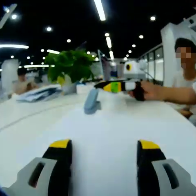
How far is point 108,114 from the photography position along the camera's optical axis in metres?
0.219

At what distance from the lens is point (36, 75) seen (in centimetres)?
420.3

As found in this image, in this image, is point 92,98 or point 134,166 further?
point 92,98

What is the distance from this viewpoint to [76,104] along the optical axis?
0.303 meters

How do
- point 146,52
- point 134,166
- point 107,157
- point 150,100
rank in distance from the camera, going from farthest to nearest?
point 146,52
point 150,100
point 107,157
point 134,166

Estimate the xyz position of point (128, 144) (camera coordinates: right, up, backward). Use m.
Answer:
(0.044, -0.071, -0.112)

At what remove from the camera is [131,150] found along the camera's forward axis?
0.100 m

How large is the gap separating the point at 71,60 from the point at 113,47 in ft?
17.326

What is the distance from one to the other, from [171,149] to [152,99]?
0.817 ft

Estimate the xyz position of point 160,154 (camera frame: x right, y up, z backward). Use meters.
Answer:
(0.062, -0.057, -0.056)

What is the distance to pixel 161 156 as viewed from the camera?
0.174 ft

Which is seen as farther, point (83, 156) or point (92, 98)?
point (92, 98)

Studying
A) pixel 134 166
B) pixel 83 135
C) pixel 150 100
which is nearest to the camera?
pixel 134 166

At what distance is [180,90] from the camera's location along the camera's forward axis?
226mm

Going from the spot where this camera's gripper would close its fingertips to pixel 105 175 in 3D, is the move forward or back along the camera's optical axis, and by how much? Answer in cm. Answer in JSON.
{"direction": "back", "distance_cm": 5.5}

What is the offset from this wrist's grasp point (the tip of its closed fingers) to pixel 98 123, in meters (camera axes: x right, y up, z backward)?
(-0.011, 0.001, -0.055)

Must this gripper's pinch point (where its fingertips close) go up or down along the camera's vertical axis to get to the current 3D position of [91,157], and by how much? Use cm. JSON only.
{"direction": "down", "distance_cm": 2.3}

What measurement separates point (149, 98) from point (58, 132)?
31.3cm

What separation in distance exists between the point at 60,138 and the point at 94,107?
0.122m

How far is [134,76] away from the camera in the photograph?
10.97 inches

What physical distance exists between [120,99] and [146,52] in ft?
19.926

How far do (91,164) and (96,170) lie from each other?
0.040ft

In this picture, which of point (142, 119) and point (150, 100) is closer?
point (142, 119)

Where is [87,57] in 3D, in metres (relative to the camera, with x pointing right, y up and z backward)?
(-0.066, 0.238, -0.471)

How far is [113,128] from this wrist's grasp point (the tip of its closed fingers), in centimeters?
4.0

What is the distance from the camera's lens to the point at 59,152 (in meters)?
0.073

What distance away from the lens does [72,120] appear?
7.76 inches
